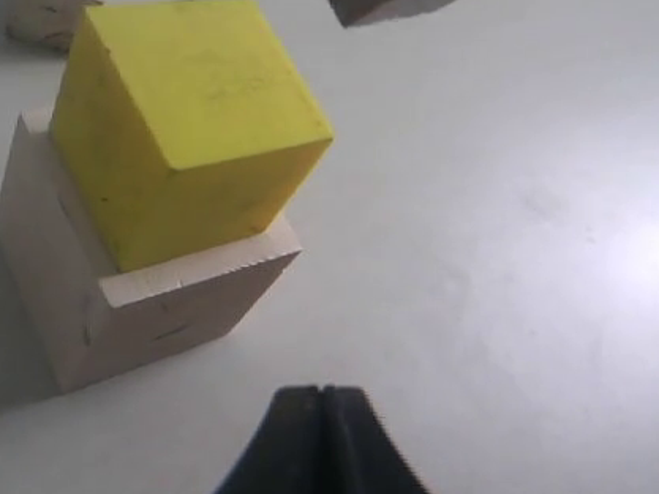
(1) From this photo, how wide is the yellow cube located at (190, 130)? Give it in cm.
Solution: ~8.1cm
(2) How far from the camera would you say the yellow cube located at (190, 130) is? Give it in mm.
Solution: ~217mm
